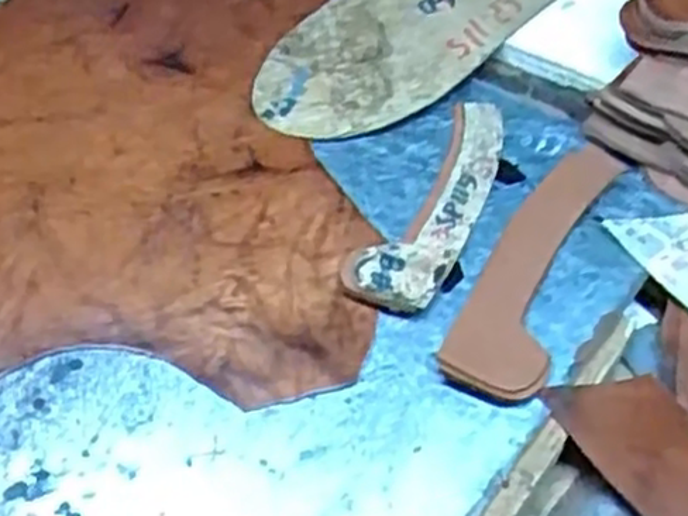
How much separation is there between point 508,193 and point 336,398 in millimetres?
208

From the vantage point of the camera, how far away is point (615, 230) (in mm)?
627

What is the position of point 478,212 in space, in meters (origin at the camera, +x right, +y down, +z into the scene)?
(0.090, -0.031, 0.649)

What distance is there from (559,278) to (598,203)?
0.223 feet

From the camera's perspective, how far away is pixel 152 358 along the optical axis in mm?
562

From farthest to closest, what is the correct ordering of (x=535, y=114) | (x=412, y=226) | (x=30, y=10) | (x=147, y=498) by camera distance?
(x=30, y=10) → (x=535, y=114) → (x=412, y=226) → (x=147, y=498)

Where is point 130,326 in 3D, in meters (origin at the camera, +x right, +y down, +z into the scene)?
(-0.129, 0.041, 0.580)

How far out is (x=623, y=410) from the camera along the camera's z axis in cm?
54.5

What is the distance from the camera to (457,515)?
49.5 cm

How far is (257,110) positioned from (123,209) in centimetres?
13.2

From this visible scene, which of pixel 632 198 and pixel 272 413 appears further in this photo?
pixel 632 198

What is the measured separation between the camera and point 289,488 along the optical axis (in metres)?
0.509

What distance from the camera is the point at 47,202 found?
0.645 metres

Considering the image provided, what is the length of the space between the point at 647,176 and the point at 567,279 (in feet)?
0.362

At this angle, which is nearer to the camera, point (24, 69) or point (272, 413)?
point (272, 413)

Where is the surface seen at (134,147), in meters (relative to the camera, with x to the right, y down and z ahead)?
(-0.148, -0.078, 0.682)

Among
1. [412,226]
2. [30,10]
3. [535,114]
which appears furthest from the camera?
[30,10]

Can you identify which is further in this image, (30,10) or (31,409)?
(30,10)

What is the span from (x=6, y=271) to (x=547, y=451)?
345mm

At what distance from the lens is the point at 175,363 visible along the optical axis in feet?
1.841

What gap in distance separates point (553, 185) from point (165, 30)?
34.2 centimetres

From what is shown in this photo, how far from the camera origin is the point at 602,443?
0.532 m

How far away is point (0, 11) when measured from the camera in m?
0.802
